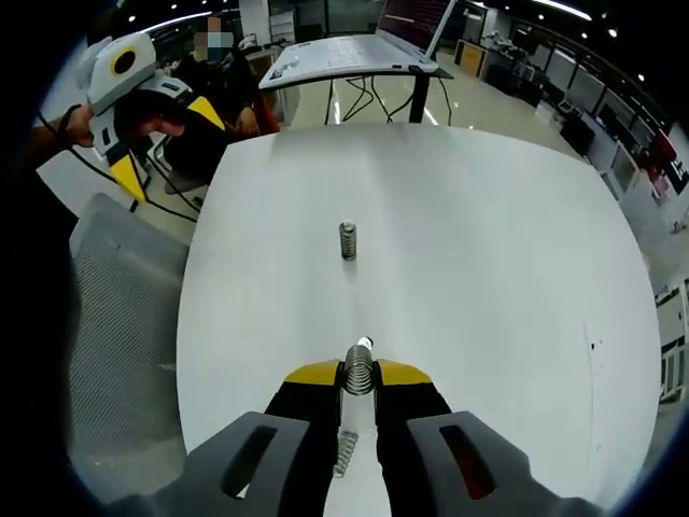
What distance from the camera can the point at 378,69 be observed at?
0.763 feet

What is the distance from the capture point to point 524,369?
0.617ft

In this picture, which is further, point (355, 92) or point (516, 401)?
point (355, 92)

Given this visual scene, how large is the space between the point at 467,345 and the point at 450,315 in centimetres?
3.9

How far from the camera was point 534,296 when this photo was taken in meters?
0.228

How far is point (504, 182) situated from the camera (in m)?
0.321

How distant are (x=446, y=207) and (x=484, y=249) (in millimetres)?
78

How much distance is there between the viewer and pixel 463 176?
1.053 feet

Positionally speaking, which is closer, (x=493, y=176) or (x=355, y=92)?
(x=493, y=176)

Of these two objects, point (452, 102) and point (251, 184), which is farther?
point (452, 102)

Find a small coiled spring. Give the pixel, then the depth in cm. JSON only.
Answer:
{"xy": [359, 373], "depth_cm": 10.8}

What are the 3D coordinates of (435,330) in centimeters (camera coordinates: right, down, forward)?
(8.4, 6.9, 21.6)

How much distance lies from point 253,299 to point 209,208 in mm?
180

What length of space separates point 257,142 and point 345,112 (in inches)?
73.55

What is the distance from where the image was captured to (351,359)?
12.1 cm

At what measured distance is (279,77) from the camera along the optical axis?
235 mm

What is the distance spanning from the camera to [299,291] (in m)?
0.237

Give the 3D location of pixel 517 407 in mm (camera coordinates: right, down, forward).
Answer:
(186, 164, 169)
